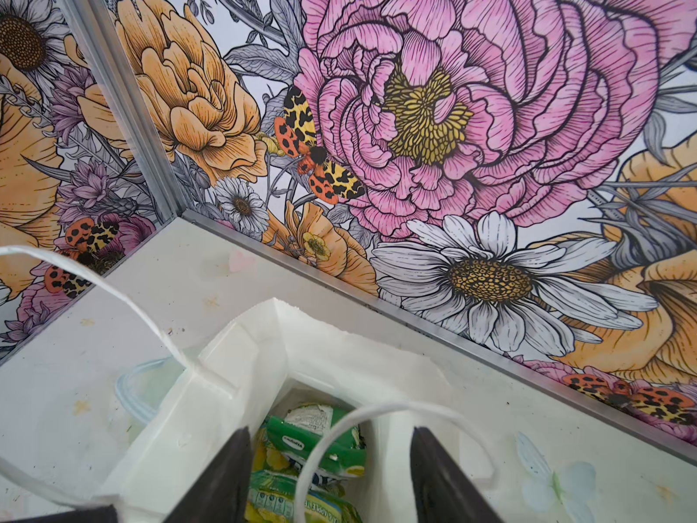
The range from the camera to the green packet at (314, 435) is 28.6 cm.
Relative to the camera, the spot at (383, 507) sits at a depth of 24.2 cm.
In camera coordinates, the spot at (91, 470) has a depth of 33.6 cm.
